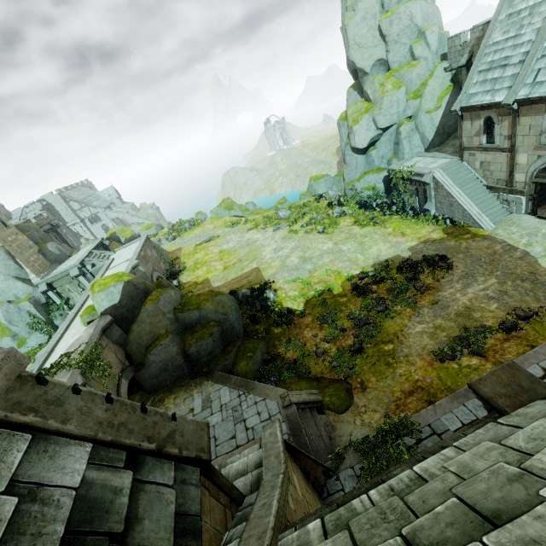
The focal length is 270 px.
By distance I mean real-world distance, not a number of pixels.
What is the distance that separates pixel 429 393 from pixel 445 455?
379 inches

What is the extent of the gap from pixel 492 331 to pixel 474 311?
5.10 ft

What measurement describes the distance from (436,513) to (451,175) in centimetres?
2462

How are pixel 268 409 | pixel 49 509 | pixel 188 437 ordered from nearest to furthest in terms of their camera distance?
pixel 49 509 < pixel 188 437 < pixel 268 409

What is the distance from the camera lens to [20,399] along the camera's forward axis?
3.64 m

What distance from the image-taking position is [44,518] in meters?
2.99

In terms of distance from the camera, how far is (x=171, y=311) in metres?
17.3

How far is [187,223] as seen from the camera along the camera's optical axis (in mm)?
44719

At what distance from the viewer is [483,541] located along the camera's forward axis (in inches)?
88.7

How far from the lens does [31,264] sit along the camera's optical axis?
92.4 feet

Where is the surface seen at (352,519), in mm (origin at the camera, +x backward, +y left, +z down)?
(-3438, -1004, 3099)

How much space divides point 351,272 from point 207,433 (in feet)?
59.5

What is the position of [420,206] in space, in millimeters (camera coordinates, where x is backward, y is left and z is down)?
(-25203, -13586, -6183)

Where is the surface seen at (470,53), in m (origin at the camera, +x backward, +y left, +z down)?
(-22.08, -15.97, -17.77)

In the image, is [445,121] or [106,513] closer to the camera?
[106,513]

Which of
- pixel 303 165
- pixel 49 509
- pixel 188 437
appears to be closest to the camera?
pixel 49 509

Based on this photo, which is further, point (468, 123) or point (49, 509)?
point (468, 123)

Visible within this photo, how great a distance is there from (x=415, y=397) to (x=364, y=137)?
2457 cm

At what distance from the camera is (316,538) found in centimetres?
343

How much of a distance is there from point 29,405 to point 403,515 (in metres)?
4.84

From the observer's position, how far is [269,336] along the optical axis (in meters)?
18.8

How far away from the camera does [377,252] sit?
22641 mm
